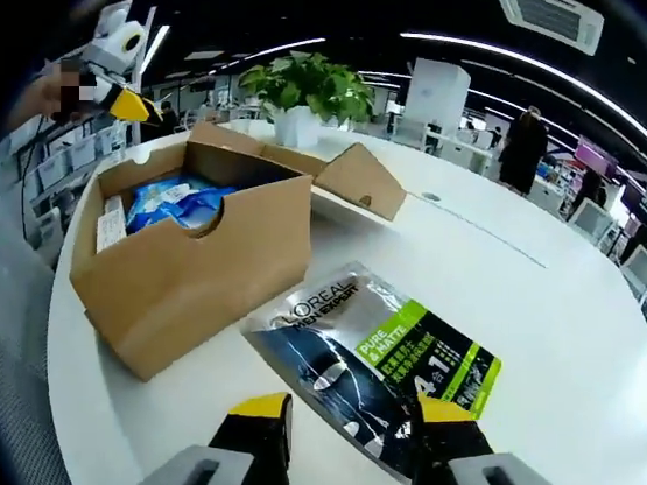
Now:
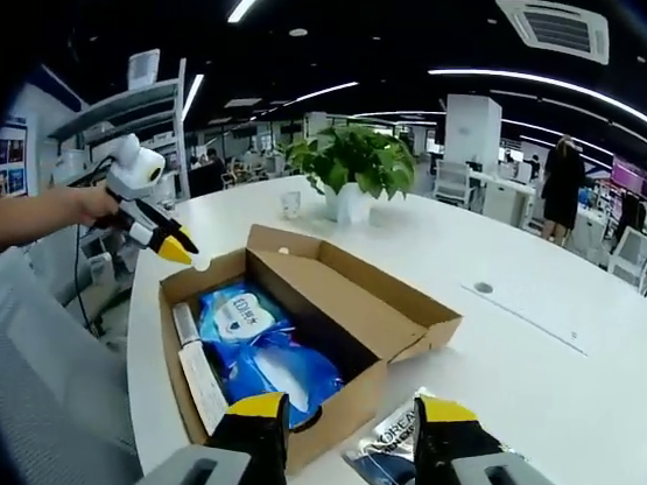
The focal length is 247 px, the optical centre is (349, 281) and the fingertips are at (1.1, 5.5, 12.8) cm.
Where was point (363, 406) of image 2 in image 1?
[278, 262]
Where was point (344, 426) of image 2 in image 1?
[250, 276]
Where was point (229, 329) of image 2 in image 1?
[155, 207]
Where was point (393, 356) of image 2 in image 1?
[319, 175]
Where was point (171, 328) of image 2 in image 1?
[99, 211]
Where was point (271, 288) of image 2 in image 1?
[205, 174]
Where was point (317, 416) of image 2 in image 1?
[220, 216]
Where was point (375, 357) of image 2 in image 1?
[299, 173]
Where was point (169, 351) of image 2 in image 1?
[87, 224]
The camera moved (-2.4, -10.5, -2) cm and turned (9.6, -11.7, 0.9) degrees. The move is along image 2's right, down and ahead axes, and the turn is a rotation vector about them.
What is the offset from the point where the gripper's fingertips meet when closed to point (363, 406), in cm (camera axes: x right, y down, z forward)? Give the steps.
Match in image 1: (278, 262)
Lens distortion: too large to triangulate
Depth ≈ 19.3 cm
Right of the camera ≈ 1.1 cm
Down from the camera ≈ 10.7 cm
From the fingertips = (right, down, depth) − fingertips = (1.1, 10.7, 19.3) − (1.1, 5.5, 12.8) = (0.0, 5.2, 6.5) cm
Between the fingers? no
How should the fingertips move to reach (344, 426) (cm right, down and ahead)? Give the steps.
Match in image 1: (250, 276)
Lens distortion: too large to triangulate
Depth ≈ 18.8 cm
Right of the camera ≈ -0.5 cm
Down from the camera ≈ 12.5 cm
From the fingertips = (right, down, depth) − fingertips = (-0.5, 12.5, 18.8) − (1.1, 5.5, 12.8) = (-1.6, 7.0, 6.0) cm
Between the fingers? no
